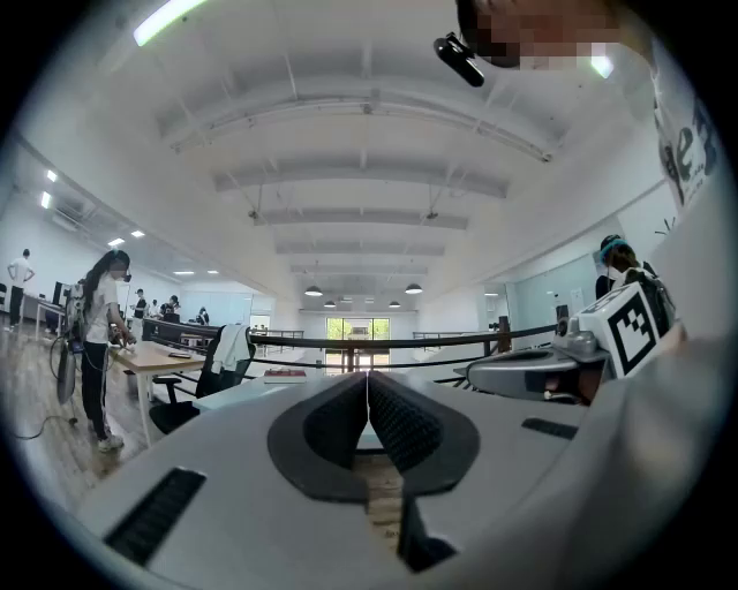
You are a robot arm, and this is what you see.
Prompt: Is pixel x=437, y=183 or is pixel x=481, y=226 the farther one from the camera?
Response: That's pixel x=481, y=226.

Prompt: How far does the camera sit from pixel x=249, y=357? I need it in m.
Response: Its depth is about 1.15 meters.

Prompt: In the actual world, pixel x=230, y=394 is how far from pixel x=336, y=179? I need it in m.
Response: Roughly 3.10 meters in a straight line.

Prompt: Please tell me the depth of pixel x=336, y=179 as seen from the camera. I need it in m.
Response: About 2.61 meters from the camera.

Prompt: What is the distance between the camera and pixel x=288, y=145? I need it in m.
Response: It's roughly 2.05 meters from the lens.

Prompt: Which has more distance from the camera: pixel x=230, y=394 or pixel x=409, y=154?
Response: Looks like pixel x=409, y=154.

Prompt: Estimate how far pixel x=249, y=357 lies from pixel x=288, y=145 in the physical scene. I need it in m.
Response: 2.89 meters

